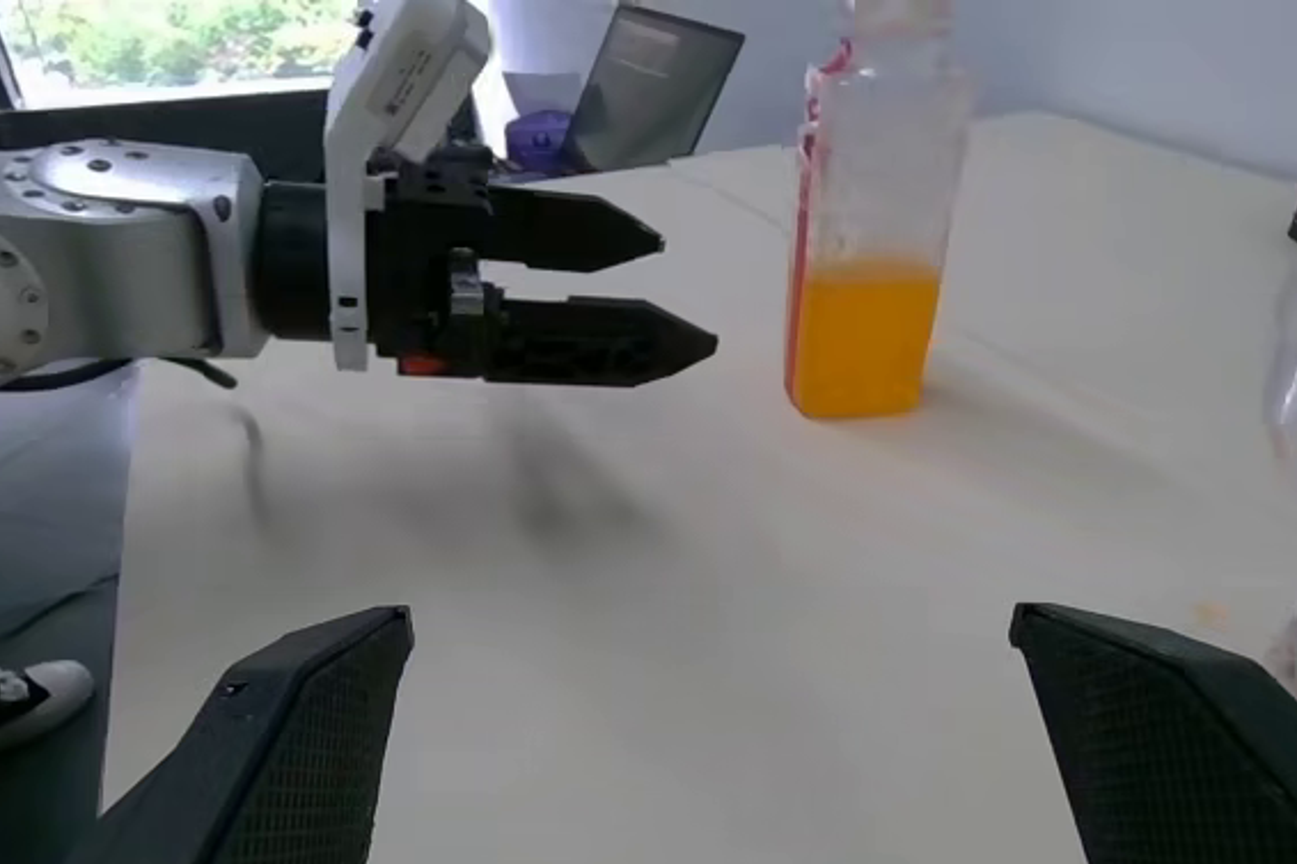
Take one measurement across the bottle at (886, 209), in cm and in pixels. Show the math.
Real span ≈ 5.8 cm
Endpoints: (800, 198), (950, 218)
Span in the image = √((950 - 800)² + (218 - 198)²) = 151 px
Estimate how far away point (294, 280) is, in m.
0.280
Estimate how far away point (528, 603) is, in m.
0.296
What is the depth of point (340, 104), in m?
0.255
